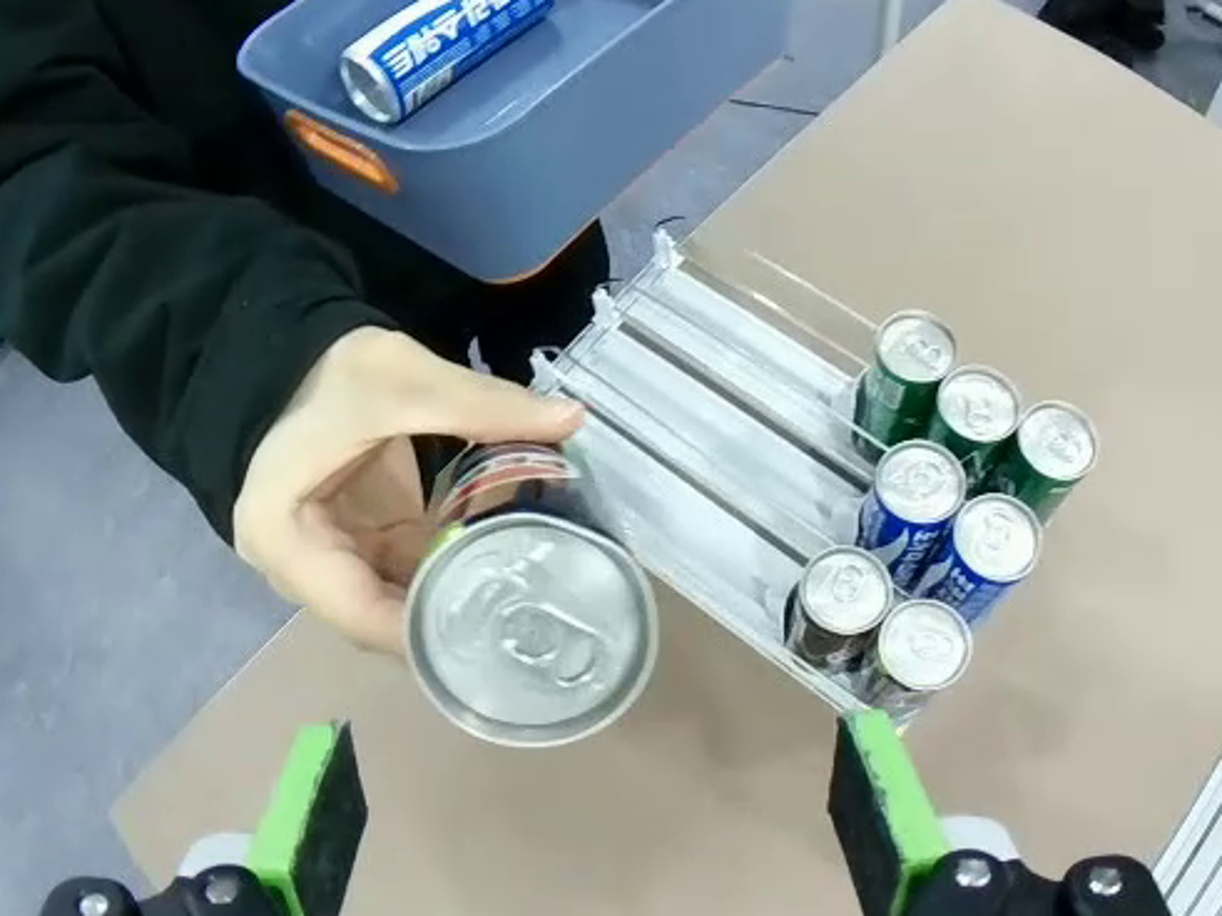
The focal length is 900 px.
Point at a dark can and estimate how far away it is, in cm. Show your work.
Pixel: (839, 598)
Edges: (797, 587), (877, 627)
Size in the image = √((877 − 797)² + (627 − 587)²) = 89 px
Actual size ≈ 5.0 cm
Depth = focal length × actual size ÷ size in the image = 900 × 5.0 ÷ 89 = 50.6 cm
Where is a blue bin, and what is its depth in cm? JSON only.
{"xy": [713, 1], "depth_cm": 40.0}
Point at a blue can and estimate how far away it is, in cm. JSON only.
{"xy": [919, 486], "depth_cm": 48.4}
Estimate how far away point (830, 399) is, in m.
0.663
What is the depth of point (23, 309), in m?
0.345
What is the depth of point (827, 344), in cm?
68.9
